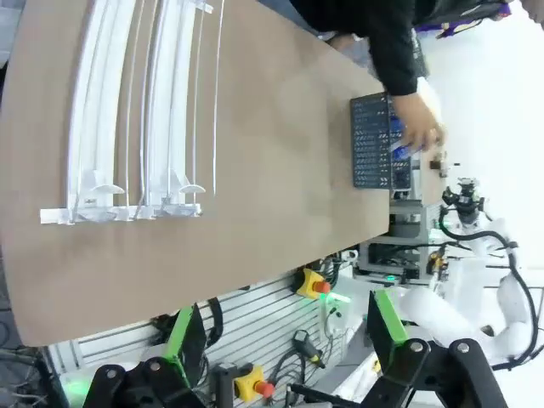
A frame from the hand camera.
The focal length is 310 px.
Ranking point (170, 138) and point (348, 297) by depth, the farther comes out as point (348, 297).
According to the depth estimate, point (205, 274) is 50.1 centimeters from the camera.
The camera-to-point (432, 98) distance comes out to 287.1 centimeters.
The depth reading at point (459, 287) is 230.2 centimeters.
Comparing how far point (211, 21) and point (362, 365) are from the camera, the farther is point (362, 365).
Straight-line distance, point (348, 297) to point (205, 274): 66.6 centimeters.
